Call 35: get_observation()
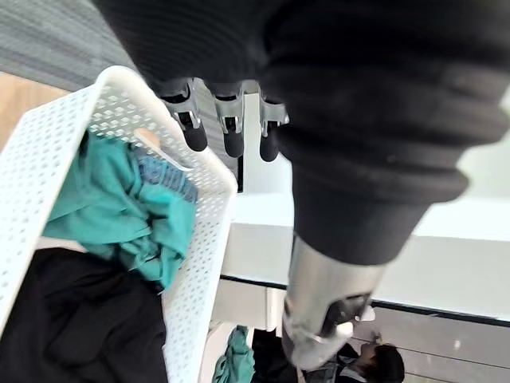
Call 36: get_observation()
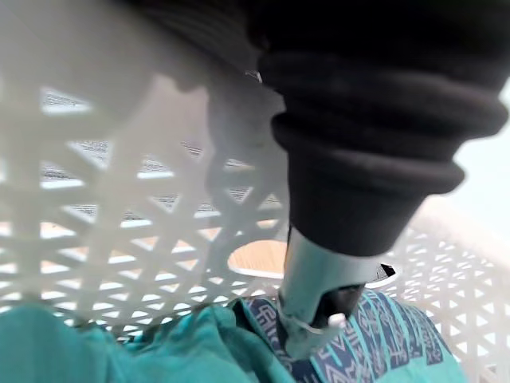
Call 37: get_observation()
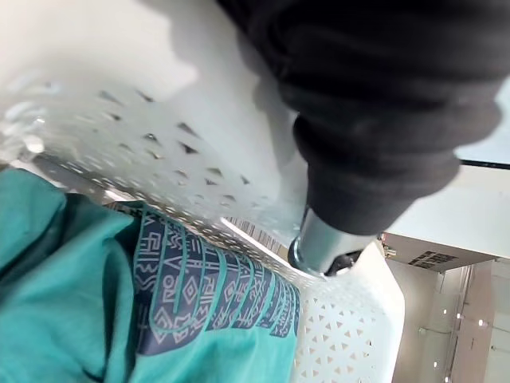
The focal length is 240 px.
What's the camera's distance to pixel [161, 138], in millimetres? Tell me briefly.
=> 74 mm or so.
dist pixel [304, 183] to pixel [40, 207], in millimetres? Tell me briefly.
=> Close to 102 mm.
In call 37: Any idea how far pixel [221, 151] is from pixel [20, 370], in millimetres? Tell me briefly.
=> About 98 mm.
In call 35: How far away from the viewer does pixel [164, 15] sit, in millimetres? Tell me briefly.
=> Roughly 53 mm from the viewpoint.
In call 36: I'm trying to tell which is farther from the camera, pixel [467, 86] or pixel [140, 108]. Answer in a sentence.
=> My answer is pixel [140, 108].
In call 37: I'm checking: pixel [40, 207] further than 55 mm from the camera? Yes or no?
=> yes
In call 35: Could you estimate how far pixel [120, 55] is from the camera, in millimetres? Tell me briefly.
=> Roughly 820 mm from the viewpoint.
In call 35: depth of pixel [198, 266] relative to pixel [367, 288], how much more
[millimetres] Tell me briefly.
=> 282 mm farther.
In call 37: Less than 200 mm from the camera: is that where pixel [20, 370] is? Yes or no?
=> yes
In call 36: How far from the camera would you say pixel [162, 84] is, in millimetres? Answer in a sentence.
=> I'd estimate 69 mm.
